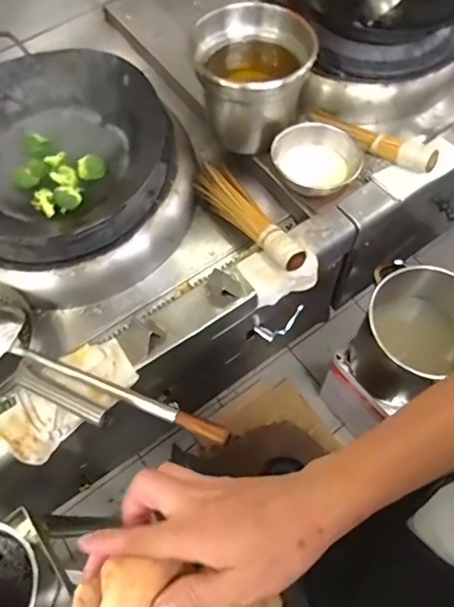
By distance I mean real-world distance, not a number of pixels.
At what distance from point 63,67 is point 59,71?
11 mm

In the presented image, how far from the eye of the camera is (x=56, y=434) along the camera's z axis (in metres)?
0.74

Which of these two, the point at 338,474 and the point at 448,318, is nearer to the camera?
the point at 338,474

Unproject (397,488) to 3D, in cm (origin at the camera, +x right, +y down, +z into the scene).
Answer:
(12.4, 13.4, 34.7)

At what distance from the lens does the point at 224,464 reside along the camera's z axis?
4.573ft

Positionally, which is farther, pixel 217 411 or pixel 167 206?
pixel 217 411

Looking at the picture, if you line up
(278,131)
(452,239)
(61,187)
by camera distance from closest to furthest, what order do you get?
(61,187), (278,131), (452,239)

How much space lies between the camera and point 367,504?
340 mm

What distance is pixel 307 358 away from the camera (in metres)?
1.54

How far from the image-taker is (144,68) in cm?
118.3

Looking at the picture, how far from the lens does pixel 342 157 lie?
0.93 meters

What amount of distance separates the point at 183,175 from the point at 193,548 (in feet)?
2.44

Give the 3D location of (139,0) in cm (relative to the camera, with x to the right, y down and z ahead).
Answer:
(-21.9, -75.5, 118.4)

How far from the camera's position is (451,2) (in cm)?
98.8

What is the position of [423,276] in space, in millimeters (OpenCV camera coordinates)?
(440, -61, 1059)

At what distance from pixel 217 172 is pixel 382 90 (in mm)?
418

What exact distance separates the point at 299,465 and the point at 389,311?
57.9 cm

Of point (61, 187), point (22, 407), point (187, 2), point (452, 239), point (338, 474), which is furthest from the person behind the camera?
point (452, 239)

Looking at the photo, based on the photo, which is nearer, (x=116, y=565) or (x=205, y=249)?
(x=116, y=565)

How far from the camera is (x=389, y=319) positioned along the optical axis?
3.713 feet

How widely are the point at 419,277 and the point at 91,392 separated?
74.1 centimetres

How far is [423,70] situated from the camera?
3.296 feet

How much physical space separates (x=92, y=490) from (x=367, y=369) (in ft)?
2.78
